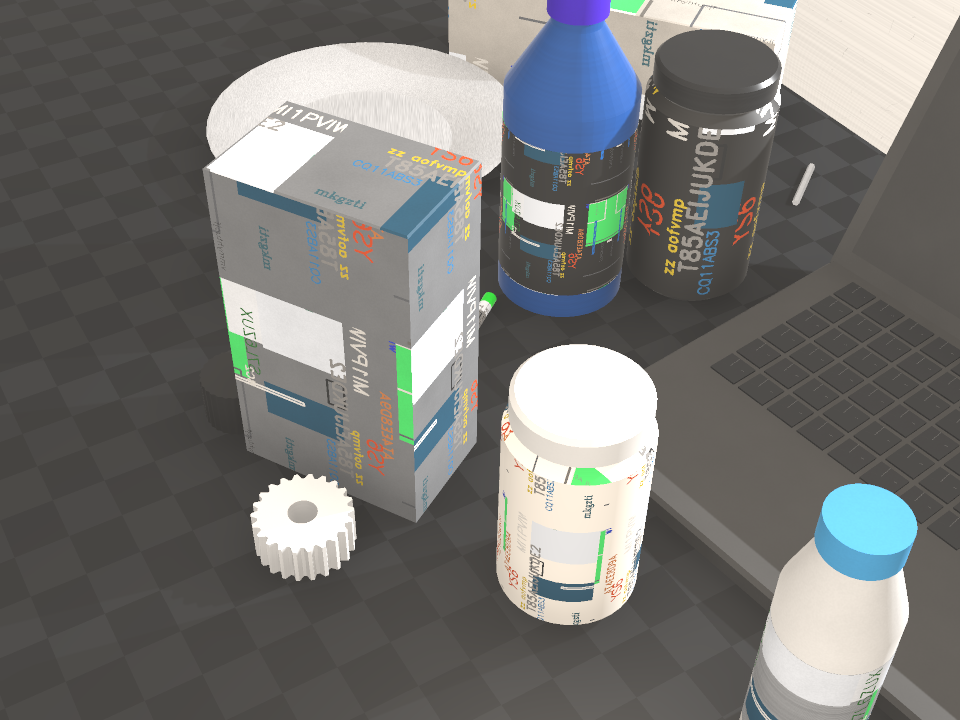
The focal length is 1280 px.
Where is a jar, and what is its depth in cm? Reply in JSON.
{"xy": [574, 482], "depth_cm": 47.6}
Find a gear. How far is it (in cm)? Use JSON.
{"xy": [304, 527], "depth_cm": 55.3}
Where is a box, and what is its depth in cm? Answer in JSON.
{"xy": [351, 302], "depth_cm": 50.9}
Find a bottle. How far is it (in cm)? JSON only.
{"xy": [836, 612], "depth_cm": 41.7}
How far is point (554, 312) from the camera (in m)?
0.688
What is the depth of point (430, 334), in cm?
52.1
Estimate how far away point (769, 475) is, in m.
0.590
